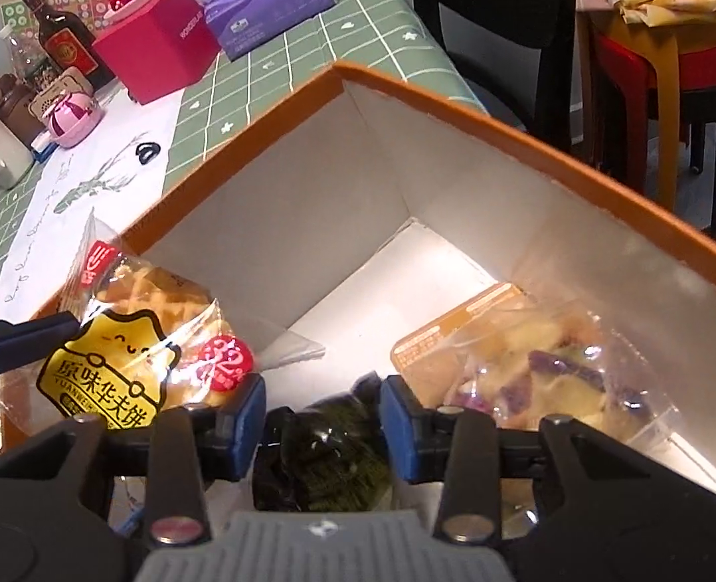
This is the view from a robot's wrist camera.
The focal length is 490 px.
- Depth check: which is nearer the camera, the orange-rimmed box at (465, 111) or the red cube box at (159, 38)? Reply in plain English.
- Between the red cube box at (159, 38) and the orange-rimmed box at (465, 111), the nearer to the camera turns out to be the orange-rimmed box.
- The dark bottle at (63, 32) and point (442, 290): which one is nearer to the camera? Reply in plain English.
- Between the dark bottle at (63, 32) and point (442, 290), the one more in the foreground is point (442, 290).
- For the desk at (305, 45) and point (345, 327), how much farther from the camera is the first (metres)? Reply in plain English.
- From the viewpoint, the desk at (305, 45) is farther than point (345, 327) by approximately 0.228 m.
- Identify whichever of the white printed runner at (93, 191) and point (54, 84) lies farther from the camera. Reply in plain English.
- Comparing point (54, 84) and the white printed runner at (93, 191), the more distant object is point (54, 84).
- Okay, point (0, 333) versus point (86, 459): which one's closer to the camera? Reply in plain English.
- Weighing point (0, 333) against point (86, 459) for camera distance, the nearer is point (86, 459).
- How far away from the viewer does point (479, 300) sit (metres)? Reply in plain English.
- The depth of point (479, 300) is 0.235 m.
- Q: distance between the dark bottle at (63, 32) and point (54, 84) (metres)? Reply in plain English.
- distance from the dark bottle at (63, 32) to point (54, 84) is roughly 0.101 m
